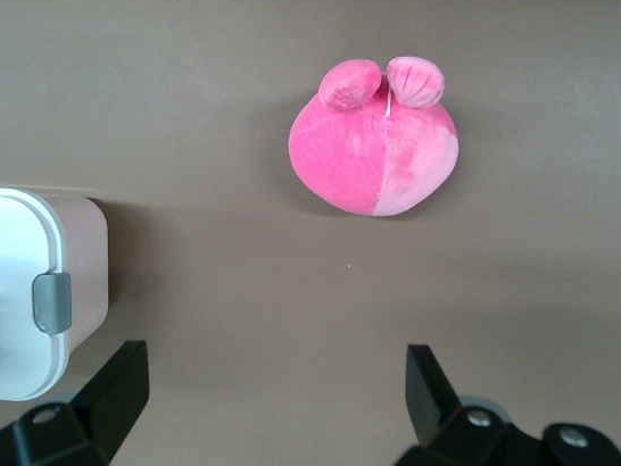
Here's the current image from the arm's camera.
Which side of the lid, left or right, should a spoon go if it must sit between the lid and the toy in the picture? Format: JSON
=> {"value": "right"}
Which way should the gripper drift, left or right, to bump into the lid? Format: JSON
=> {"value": "left"}
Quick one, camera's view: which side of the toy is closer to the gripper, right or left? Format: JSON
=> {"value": "left"}
